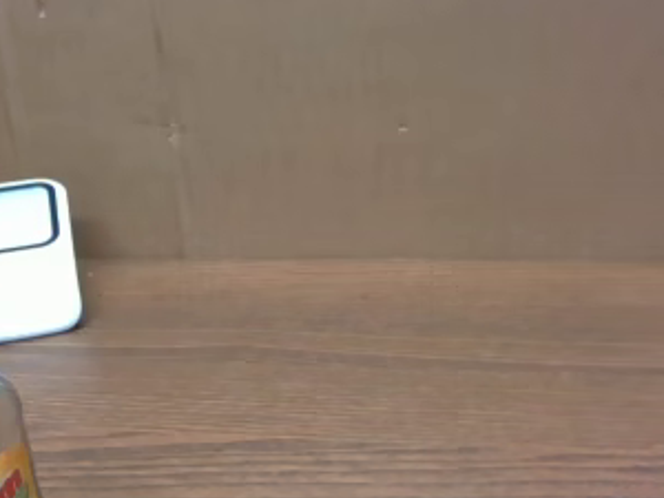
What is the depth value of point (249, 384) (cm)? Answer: 46.0 cm
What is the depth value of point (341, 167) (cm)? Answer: 61.0 cm
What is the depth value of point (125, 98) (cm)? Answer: 59.8 cm
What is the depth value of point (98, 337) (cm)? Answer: 51.7 cm
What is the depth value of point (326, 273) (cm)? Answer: 61.4 cm
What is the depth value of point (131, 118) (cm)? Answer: 60.4 cm
